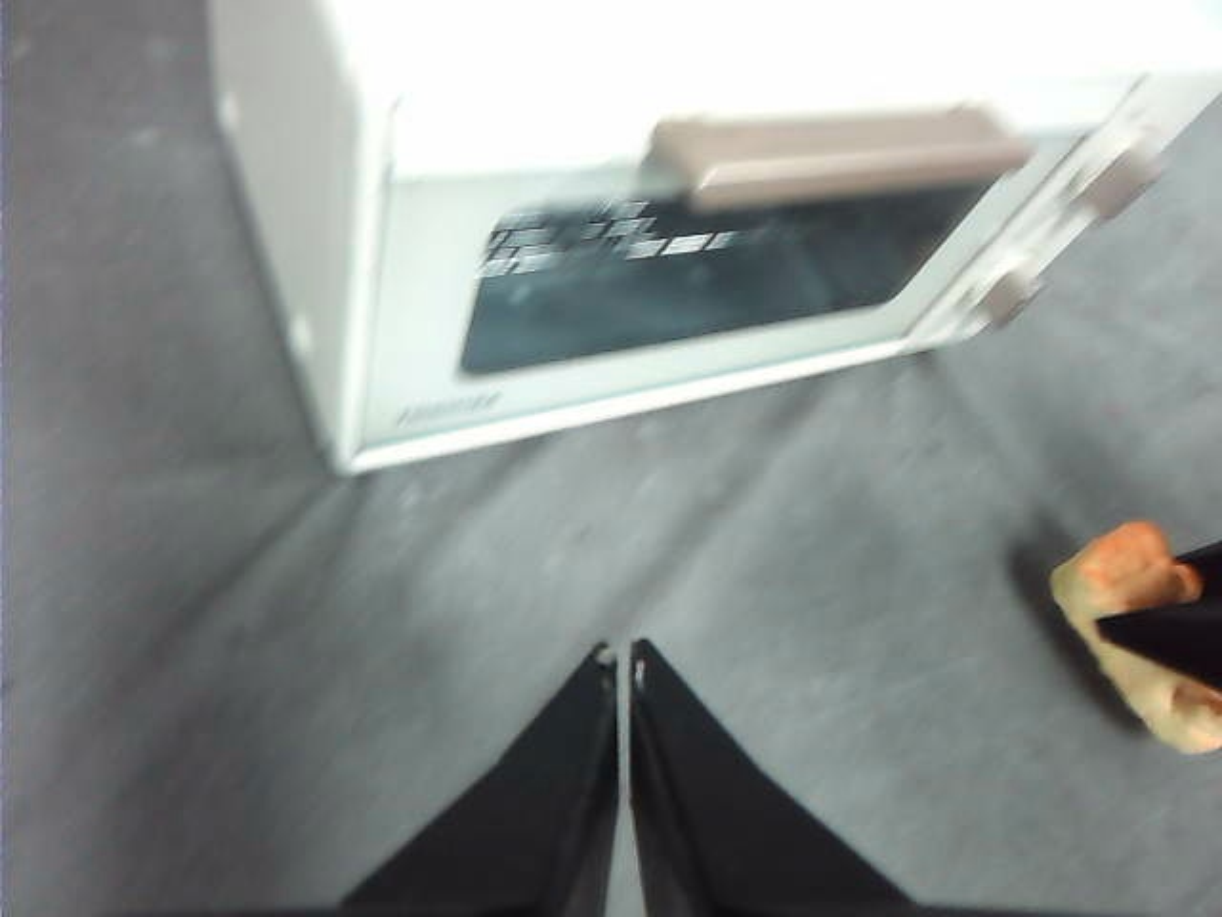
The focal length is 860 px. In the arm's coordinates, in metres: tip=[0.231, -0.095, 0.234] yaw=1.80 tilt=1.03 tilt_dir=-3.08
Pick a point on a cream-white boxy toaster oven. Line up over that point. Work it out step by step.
Cream-white boxy toaster oven: at (541, 214)
Where the gripper would land: (465, 904)
Gap right in the picture ≈ -0.012 m, after correcting for the viewing angle (in raw pixels, the point is right of the landing spot)
Gap up in the picture ≈ 0.158 m
Picture right, in the arm's axes = (cos(yaw), sin(yaw)) = (cos(1.80), sin(1.80)) = (-0.227, 0.974)
Picture up, in the arm's axes = (-sin(yaw), cos(yaw)) = (-0.974, -0.227)
Move = gap right × picture right + gap up × picture up = -0.012 × (-0.227, 0.974) + 0.158 × (-0.974, -0.227) = (-0.151, -0.048) m
Target = tip + move = (0.231, -0.095) + (-0.151, -0.048) = (0.080, -0.143) m
Length of the move = √((-0.151)² + (-0.048)²) = 0.158 m
Lined up before moving (within 0.02 m)? 0.158 ≥ 0.02, so no
